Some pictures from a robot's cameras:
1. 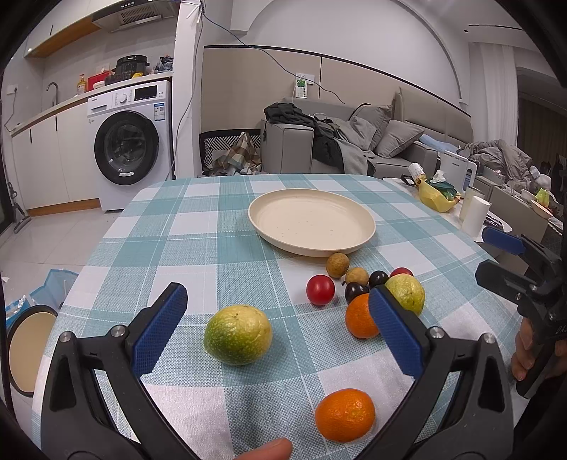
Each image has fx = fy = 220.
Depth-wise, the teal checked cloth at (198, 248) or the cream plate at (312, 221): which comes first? teal checked cloth
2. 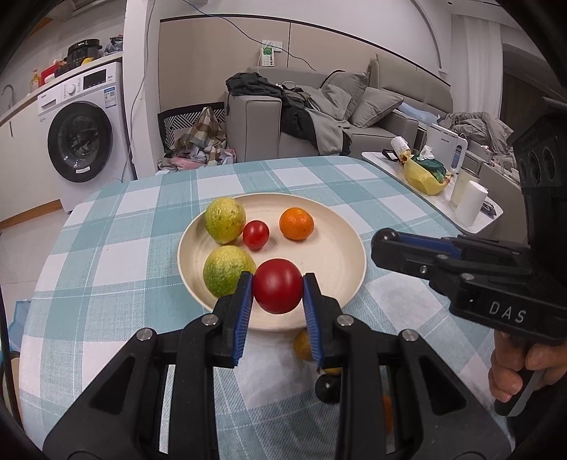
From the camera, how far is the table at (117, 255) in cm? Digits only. 25.7
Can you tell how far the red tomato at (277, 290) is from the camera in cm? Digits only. 10.9
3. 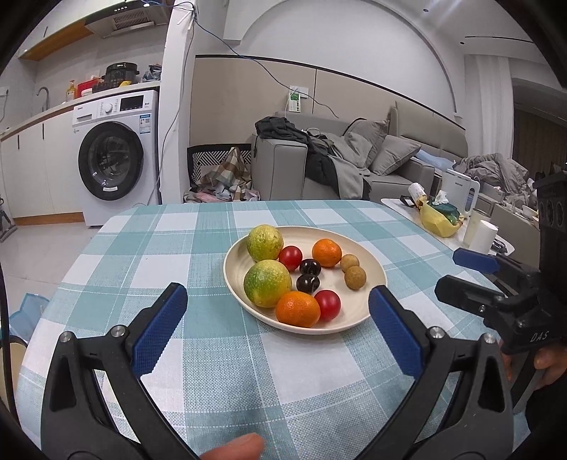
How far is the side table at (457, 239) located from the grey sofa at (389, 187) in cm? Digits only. 87.7
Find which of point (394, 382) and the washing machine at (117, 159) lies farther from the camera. washing machine at (117, 159)
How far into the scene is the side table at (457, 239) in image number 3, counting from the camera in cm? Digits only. 68.4
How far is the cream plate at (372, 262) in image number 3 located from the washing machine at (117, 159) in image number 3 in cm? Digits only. 160.6
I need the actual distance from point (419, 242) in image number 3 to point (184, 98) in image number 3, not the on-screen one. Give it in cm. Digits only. 164.1
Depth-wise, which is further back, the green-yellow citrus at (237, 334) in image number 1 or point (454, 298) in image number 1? point (454, 298) in image number 1
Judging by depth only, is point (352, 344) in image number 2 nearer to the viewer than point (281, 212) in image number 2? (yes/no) Yes.
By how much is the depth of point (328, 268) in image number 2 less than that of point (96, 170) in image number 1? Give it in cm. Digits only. 105.3
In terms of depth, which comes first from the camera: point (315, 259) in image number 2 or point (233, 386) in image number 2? point (233, 386) in image number 2
